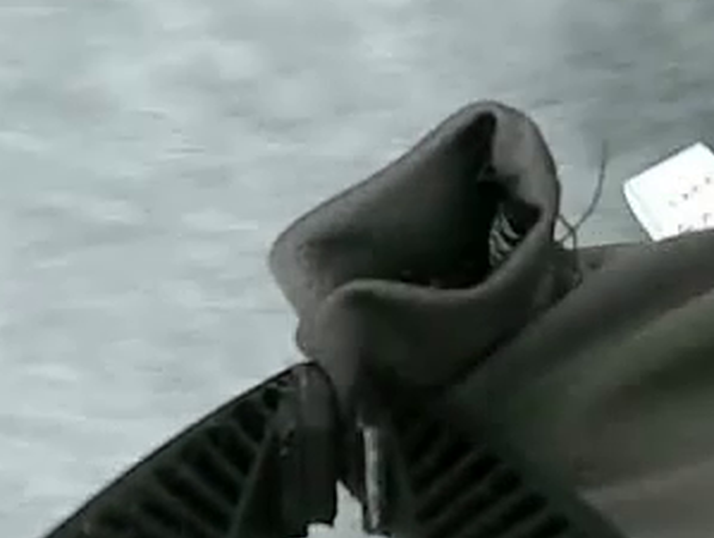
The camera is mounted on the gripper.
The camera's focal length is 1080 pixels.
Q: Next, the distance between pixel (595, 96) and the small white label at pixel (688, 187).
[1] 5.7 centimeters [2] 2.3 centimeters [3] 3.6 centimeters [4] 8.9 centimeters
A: [2]
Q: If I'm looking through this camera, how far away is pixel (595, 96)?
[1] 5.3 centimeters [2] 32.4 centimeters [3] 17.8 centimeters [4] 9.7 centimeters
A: [3]
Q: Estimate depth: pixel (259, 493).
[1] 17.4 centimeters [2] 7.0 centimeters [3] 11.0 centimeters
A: [3]
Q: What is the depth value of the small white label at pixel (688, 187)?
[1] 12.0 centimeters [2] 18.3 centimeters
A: [2]
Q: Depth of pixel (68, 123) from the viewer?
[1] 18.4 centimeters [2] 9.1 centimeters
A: [1]
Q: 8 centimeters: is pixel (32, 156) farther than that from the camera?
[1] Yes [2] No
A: [1]
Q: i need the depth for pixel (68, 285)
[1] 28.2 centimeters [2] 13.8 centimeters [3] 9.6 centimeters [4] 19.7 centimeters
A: [4]
